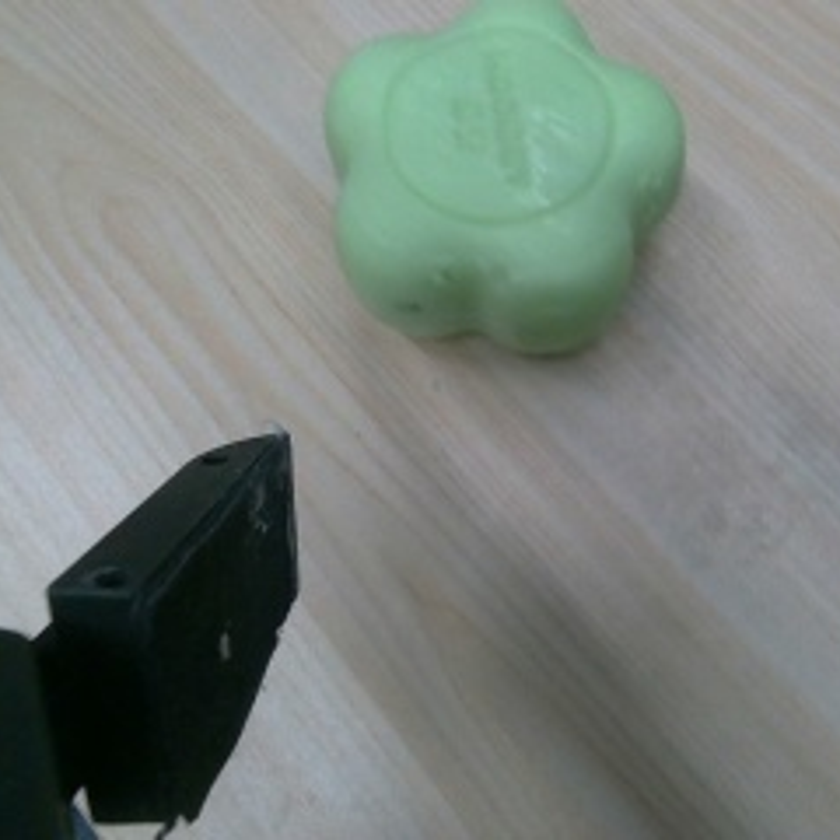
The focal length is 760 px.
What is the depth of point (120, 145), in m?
0.16
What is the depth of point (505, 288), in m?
0.12
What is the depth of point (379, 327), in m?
0.15
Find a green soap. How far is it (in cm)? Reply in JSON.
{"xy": [505, 138], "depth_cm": 12.4}
